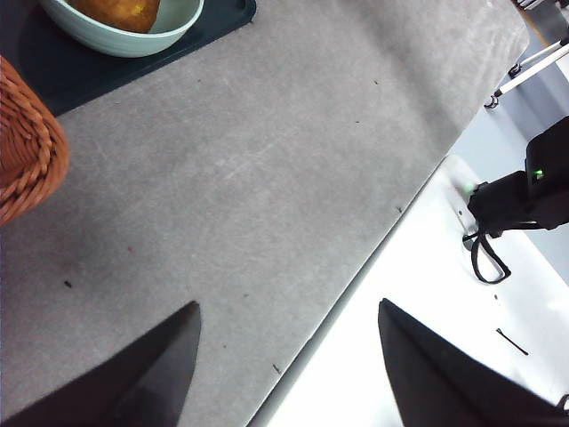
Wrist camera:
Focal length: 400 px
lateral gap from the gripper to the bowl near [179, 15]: 9.0 cm to the left
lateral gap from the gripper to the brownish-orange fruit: 11.6 cm to the left
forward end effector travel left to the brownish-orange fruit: 21.9 cm
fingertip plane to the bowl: 25.2 cm
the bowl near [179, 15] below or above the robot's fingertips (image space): above
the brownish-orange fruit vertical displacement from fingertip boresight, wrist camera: 10.3 cm up
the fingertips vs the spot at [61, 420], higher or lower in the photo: higher
